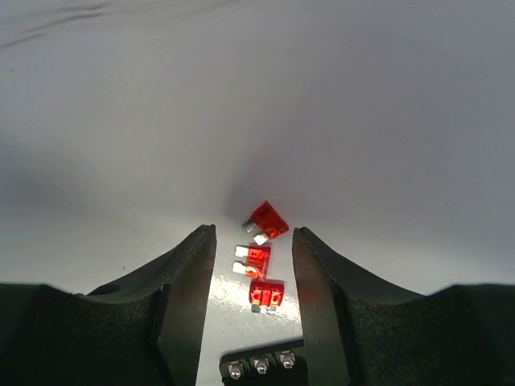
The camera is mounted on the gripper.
I'm about to grab the small red fuse at pixel (x=267, y=293). How wide is it? approximately 19mm
i need the depth for the small red fuse at pixel (x=267, y=293) approximately 173mm
